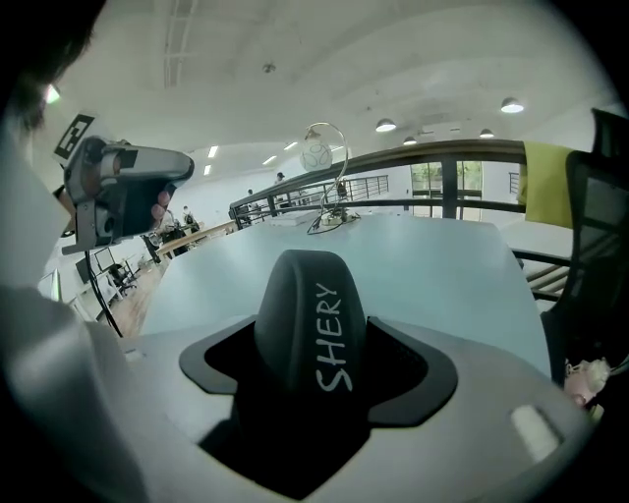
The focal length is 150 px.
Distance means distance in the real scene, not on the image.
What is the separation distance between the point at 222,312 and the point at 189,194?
22.811ft

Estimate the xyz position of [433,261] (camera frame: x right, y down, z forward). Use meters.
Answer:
(0.214, 0.030, 0.224)

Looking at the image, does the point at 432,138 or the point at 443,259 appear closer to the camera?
the point at 443,259

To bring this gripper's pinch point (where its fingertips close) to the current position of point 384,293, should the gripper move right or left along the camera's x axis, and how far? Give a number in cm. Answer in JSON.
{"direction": "right", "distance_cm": 10.5}

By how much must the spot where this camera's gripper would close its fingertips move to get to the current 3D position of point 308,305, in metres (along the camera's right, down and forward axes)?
(0.003, -0.020, -0.028)

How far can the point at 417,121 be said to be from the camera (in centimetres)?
345.2

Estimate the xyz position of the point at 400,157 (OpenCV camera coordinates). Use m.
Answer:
(0.350, -0.356, 0.504)

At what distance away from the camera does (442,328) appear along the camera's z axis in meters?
0.117

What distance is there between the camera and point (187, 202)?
4.724m

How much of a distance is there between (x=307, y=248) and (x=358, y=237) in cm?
14.5

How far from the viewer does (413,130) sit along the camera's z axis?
12.798ft

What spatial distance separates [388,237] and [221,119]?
3.518 meters

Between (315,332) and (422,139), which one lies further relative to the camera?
(422,139)

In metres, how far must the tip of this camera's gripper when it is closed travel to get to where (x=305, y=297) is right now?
0.034

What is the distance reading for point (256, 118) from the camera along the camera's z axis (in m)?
2.445

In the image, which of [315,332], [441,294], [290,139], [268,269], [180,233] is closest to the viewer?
[315,332]

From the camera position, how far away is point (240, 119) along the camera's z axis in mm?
2265

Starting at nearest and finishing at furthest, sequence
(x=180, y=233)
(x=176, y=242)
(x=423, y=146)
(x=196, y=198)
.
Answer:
(x=423, y=146) → (x=176, y=242) → (x=180, y=233) → (x=196, y=198)

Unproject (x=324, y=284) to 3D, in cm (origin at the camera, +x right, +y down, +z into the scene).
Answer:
(0.6, 2.4, 9.0)

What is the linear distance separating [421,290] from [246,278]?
1.072ft

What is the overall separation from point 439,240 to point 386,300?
240mm

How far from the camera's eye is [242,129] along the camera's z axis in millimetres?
2425

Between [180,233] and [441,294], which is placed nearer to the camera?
[441,294]

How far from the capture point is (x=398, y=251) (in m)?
0.287

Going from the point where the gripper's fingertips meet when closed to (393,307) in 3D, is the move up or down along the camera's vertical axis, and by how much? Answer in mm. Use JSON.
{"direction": "down", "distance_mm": 25}

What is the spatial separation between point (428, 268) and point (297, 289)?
0.239m

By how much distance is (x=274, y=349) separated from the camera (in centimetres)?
6.8
